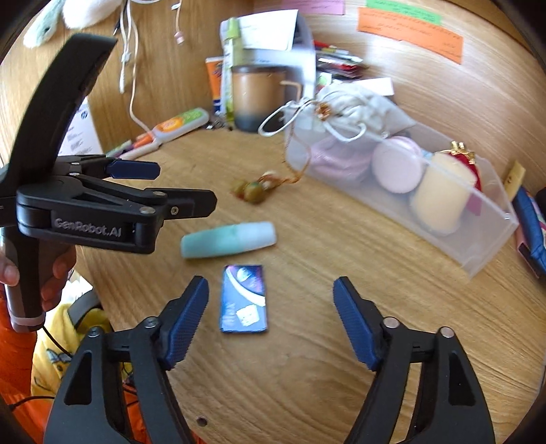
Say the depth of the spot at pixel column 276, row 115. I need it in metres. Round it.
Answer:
Its depth is about 0.31m.
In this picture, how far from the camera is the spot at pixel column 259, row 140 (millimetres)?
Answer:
It's about 305mm away.
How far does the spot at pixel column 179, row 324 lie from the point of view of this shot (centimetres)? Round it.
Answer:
Around 7cm.
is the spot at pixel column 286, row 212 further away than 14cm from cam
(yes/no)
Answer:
yes
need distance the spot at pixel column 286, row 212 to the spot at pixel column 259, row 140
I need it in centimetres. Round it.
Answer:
Looks like 17cm.
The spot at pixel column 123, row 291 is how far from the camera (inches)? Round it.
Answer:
Somewhere near 5in.
